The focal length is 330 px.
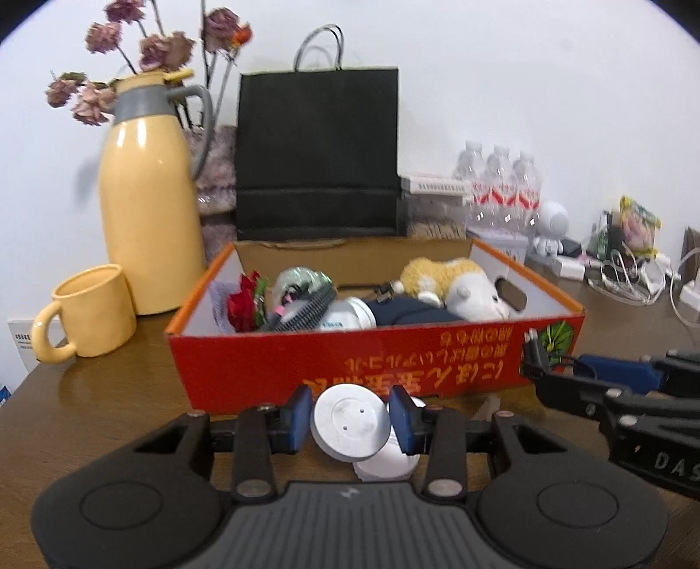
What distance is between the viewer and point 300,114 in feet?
1.391

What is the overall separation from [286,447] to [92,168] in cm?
77.6

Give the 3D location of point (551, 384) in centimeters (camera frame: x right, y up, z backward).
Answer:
(10.9, -3.7, -14.9)

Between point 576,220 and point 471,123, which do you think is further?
point 576,220

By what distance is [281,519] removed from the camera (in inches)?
1.97

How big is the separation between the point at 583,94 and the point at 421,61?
41.1cm

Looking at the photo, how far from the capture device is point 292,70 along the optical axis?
18.28 inches

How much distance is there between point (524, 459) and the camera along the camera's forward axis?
2.56 inches

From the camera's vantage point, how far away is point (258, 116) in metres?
0.419

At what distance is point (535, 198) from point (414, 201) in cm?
28.2

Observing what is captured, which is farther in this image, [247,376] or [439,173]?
[439,173]

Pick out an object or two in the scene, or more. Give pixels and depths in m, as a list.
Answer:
- black paper bag (316, 153): 0.451 m
- red flower (243, 306): 0.281 m
- red cardboard box (393, 367): 0.217 m
- yellow jug (148, 218): 0.317 m

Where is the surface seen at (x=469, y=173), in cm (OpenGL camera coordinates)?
(22.4, 26.7, -54.0)

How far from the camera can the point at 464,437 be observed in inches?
3.21

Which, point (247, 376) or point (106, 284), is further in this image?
point (106, 284)

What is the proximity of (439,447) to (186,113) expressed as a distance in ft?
1.905

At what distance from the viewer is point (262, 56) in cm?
44.5

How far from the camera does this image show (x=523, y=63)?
455mm
